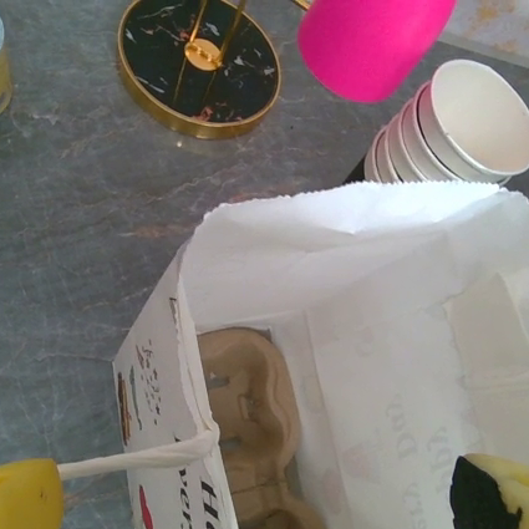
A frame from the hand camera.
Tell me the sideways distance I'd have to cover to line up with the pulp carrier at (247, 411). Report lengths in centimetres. left by 0.4 cm
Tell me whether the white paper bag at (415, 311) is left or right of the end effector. right
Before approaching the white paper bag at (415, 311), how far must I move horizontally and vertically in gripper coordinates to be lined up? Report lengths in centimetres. right by 7.4 cm, down by 3.0 cm
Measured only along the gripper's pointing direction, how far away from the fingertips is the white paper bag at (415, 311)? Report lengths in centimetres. 13.0 cm
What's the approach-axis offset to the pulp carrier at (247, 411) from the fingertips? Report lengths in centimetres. 22.5 cm
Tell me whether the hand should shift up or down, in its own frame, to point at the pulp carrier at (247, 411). down
